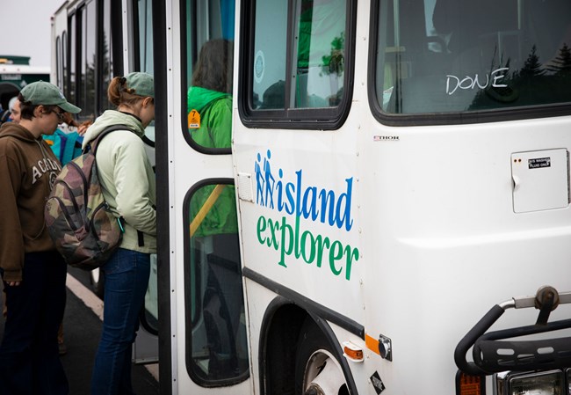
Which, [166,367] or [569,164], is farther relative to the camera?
[166,367]

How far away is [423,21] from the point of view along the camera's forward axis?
94.5 inches

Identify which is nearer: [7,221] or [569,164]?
[569,164]

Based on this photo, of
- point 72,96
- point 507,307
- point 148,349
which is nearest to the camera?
point 507,307

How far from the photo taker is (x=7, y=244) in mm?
3971

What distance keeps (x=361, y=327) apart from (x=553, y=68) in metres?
1.06

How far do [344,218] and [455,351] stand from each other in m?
0.62

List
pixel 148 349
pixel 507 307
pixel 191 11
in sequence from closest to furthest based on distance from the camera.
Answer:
pixel 507 307
pixel 191 11
pixel 148 349

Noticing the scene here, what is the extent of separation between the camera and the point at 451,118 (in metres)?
2.29

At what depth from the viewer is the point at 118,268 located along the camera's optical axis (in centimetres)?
382

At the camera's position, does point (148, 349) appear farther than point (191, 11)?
Yes

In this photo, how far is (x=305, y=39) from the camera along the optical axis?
297 cm

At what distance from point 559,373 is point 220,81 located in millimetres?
2164

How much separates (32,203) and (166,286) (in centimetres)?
97

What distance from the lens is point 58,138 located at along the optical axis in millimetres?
6219

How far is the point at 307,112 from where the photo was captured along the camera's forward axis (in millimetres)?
2920

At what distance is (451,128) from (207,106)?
1.74 metres

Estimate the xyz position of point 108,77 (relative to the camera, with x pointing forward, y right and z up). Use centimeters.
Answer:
(681, -159, 107)

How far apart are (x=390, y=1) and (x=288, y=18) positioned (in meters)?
0.74

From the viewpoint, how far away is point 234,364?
3.88 metres

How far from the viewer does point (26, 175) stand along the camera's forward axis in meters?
4.09

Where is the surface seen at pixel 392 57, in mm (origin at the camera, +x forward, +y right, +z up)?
(2416, 340, 445)

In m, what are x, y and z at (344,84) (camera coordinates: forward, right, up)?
(2.60, 0.20, 0.39)
